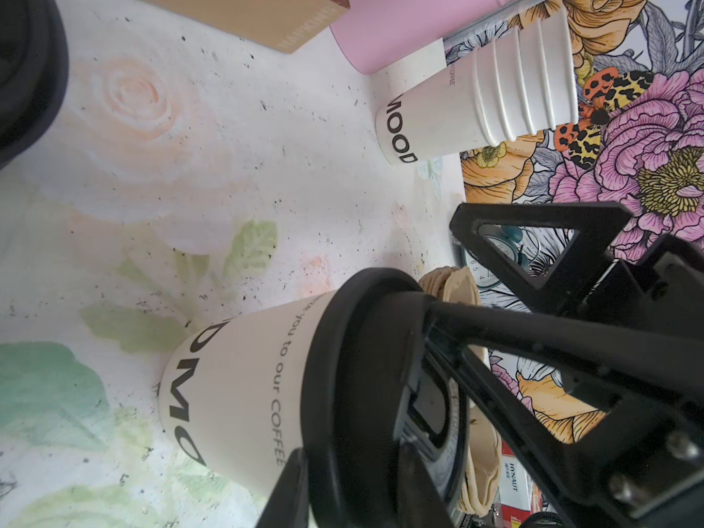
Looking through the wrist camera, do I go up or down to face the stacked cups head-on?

Up

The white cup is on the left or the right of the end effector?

Left

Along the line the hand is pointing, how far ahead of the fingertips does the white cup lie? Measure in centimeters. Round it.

2 cm

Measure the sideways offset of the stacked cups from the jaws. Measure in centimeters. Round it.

11 cm right

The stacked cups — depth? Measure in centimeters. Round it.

31 cm

